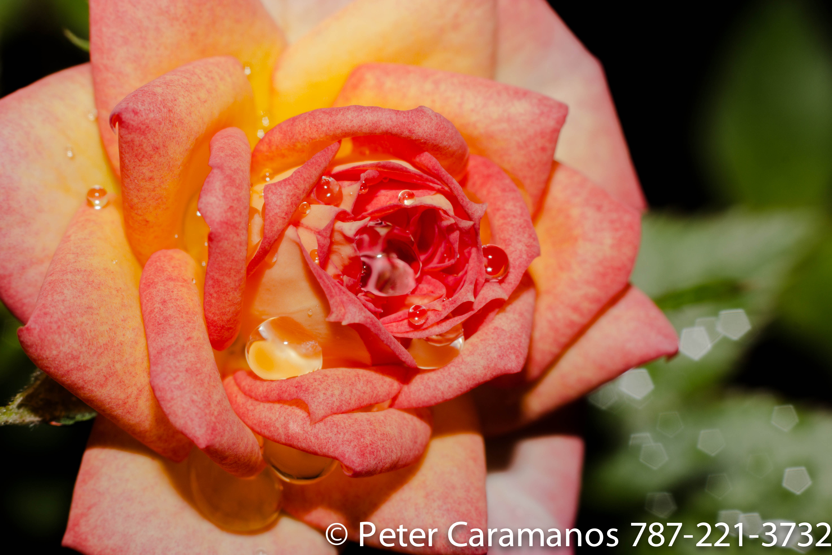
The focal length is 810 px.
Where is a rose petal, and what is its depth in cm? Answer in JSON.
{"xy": [100, 329], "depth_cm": 4.8}
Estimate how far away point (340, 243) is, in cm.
5.2
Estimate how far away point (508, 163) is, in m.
0.059
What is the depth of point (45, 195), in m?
0.053
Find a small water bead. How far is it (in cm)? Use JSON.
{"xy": [234, 495], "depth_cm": 5.5}
